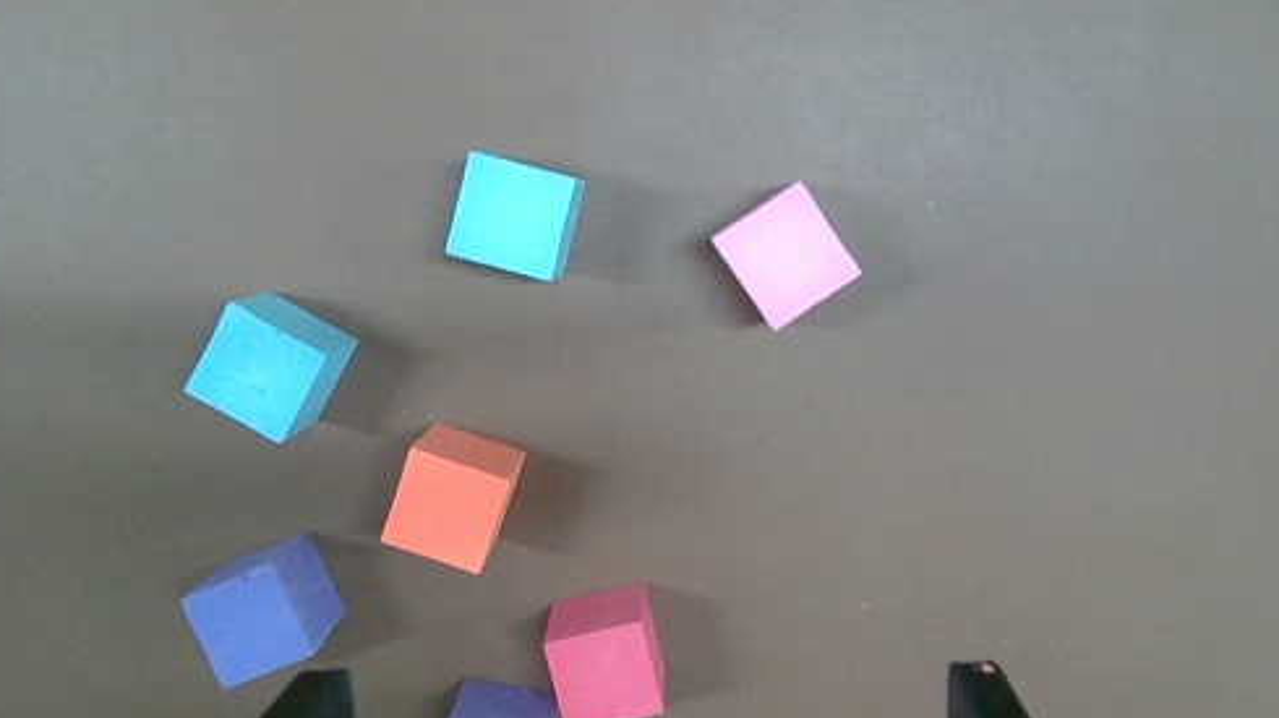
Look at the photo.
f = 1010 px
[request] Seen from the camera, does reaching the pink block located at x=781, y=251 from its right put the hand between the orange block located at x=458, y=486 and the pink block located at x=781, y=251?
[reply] no
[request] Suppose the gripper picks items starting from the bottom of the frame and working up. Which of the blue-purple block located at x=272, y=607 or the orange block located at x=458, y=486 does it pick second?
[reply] the orange block
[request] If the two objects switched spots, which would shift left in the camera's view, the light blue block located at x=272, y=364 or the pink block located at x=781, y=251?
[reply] the pink block
